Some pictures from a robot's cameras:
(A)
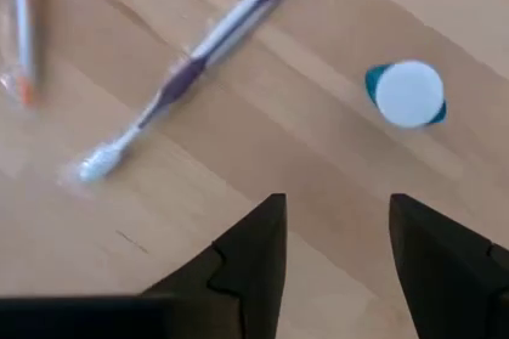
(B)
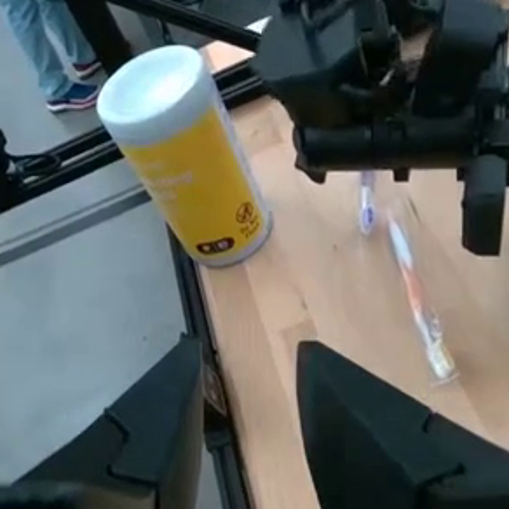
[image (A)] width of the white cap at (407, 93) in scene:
0.022 m
